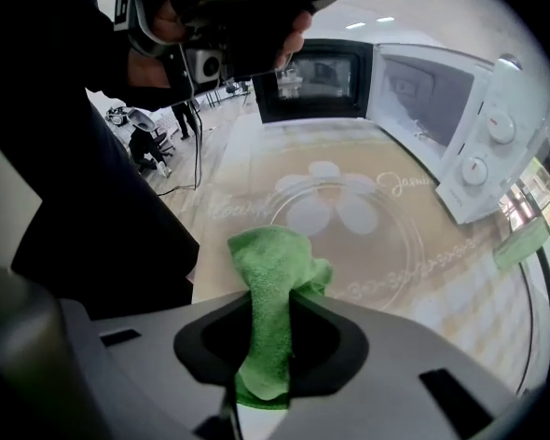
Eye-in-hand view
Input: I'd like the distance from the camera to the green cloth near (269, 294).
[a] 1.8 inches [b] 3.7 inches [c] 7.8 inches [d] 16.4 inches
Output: [b]
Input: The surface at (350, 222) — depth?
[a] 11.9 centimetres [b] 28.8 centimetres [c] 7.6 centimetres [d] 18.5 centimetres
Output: [d]
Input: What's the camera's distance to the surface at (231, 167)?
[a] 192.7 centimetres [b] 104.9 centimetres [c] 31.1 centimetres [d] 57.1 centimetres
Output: [c]
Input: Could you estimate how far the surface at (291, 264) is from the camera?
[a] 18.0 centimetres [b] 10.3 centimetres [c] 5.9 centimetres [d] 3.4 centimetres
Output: [b]
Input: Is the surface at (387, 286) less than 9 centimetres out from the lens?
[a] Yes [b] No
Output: [b]
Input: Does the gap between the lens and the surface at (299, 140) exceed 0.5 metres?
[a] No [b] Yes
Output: [a]
